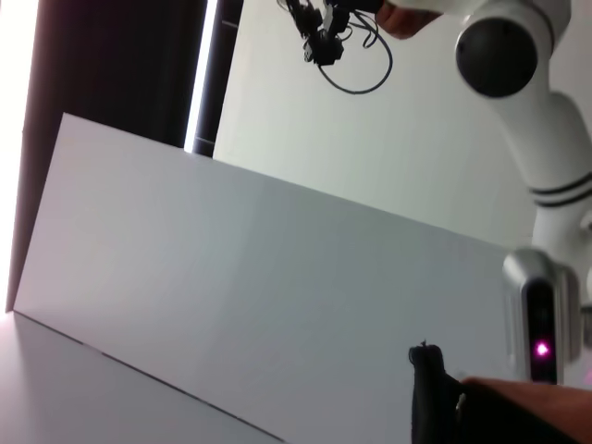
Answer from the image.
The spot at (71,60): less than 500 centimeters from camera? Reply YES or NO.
YES.
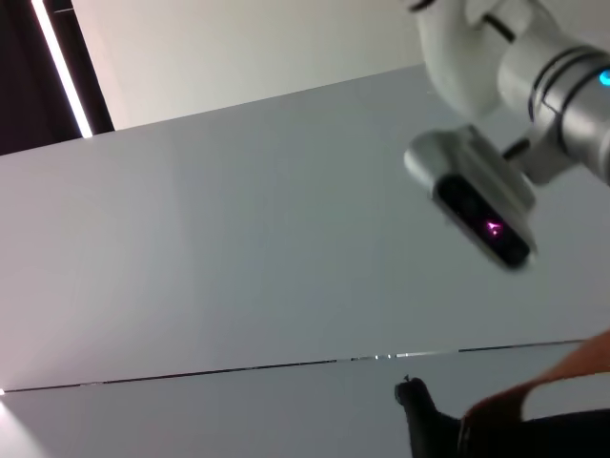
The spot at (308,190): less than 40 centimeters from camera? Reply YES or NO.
NO.
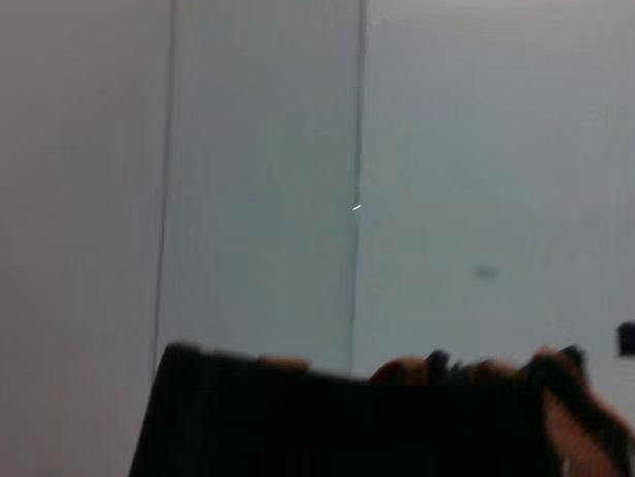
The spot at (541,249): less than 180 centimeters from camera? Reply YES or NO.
YES.
